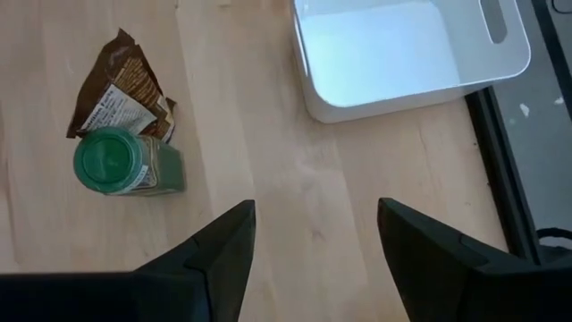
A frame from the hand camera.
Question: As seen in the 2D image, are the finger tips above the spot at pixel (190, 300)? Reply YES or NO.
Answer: YES.

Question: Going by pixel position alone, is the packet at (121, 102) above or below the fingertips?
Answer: In the photo, the packet at (121, 102) is above the fingertips.

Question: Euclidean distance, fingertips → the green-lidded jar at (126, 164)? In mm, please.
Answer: Approximately 141 mm.

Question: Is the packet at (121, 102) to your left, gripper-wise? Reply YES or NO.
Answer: YES.

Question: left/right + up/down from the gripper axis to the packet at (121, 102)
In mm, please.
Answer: Go 134 mm to the left and 22 mm up.

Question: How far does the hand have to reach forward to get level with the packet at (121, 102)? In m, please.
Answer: Something like 0.120 m.

